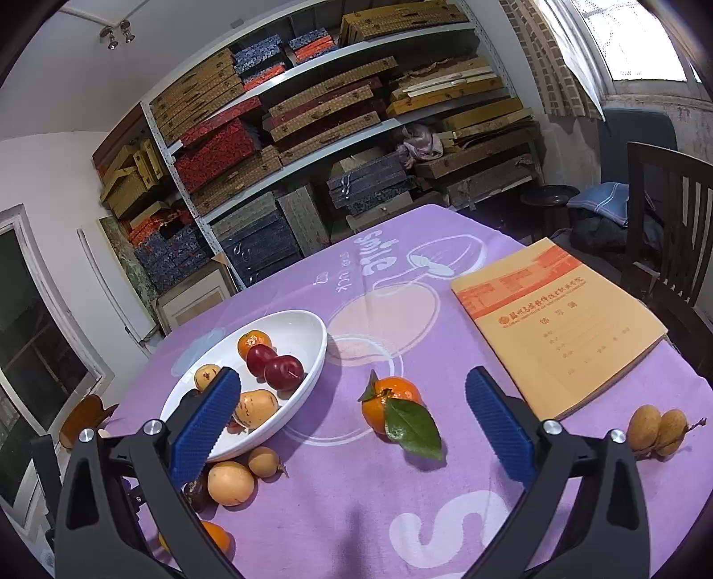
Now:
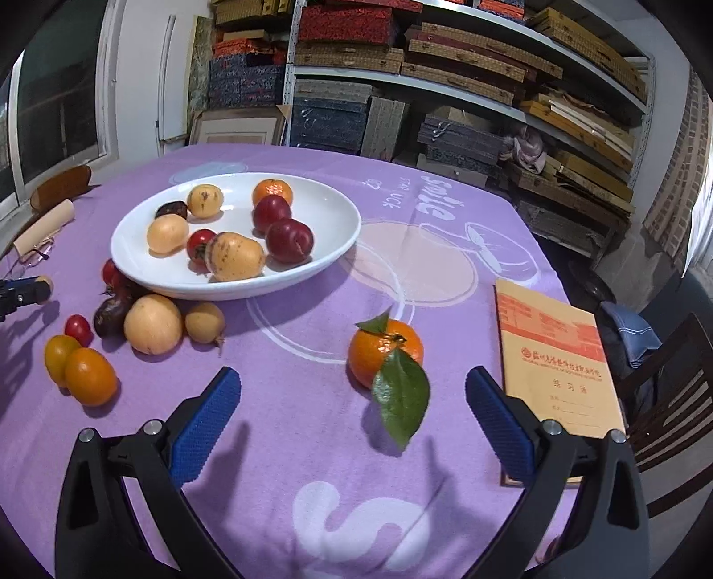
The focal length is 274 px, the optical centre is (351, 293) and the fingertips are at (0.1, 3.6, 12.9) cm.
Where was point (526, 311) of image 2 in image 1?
[487, 288]
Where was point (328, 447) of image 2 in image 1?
[392, 490]
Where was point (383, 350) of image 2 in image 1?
[381, 406]
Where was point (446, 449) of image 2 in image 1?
[479, 438]
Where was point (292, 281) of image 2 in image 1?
[302, 398]
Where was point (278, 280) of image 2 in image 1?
[293, 403]
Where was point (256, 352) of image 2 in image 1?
[309, 460]
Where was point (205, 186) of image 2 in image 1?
[202, 368]
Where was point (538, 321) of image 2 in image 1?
[502, 287]
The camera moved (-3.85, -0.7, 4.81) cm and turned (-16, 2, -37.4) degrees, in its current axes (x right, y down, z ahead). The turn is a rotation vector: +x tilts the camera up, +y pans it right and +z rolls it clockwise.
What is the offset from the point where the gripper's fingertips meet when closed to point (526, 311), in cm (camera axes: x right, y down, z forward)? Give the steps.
Match in image 1: (487, 288)
Lens distortion: too large to triangulate
Estimated depth ≈ 24.1 cm
Right of the camera ≈ 17.9 cm
Down from the camera ≈ 1.8 cm
Offset = (right, down, depth) - fingertips = (17.9, 1.8, 24.1) - (0.1, 3.6, 12.9) = (17.8, -1.8, 11.2) cm
Between the fingers? no
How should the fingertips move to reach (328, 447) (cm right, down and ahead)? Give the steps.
Match in image 1: (392, 490)
Lens distortion: too large to triangulate
Estimated depth ≈ 13.6 cm
Right of the camera ≈ -1.3 cm
Down from the camera ≈ 8.6 cm
Offset = (right, down, depth) - fingertips = (-1.3, 8.6, 13.6) - (0.1, 3.6, 12.9) = (-1.4, 5.0, 0.7) cm
Between the fingers? no
